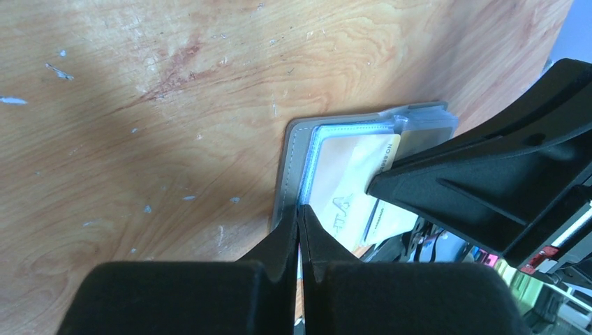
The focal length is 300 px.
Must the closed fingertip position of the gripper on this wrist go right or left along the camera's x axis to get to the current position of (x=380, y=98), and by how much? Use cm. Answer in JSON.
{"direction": "right", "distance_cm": 4.5}

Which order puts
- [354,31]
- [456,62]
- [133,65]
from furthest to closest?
[456,62] → [354,31] → [133,65]

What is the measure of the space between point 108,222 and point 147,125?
0.107 ft

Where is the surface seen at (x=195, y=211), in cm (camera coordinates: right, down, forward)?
(-4.0, 1.5, 11.2)

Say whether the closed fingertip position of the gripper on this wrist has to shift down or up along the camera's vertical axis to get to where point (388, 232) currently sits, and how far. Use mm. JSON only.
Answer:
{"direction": "down", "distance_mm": 28}

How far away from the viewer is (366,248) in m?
0.27

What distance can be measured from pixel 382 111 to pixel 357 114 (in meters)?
0.02

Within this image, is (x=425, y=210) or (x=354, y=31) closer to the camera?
(x=354, y=31)

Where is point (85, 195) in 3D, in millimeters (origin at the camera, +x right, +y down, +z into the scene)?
(-60, 7, 83)

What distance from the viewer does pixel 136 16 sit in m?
0.07

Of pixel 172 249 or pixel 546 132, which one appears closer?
pixel 172 249

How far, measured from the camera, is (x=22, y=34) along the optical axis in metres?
0.06

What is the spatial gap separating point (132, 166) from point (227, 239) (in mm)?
57

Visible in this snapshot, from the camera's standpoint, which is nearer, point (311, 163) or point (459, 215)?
point (311, 163)

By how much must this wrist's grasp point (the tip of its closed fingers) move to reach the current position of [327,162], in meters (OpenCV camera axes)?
(0.013, -0.023, -0.004)

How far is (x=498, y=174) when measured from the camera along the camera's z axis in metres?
0.16

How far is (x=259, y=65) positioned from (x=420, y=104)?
0.452 ft

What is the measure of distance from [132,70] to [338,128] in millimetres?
88

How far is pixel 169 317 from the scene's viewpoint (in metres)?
0.03

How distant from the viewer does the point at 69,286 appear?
0.09 meters

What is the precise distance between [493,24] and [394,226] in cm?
17.6

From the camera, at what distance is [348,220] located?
18.3 centimetres

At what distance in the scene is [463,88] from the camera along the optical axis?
24.9cm

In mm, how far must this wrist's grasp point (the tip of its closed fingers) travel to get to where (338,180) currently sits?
26

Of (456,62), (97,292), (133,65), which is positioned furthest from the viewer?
(456,62)

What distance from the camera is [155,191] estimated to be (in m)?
0.10

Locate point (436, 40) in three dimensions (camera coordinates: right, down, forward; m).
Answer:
(0.082, -0.079, 0.181)
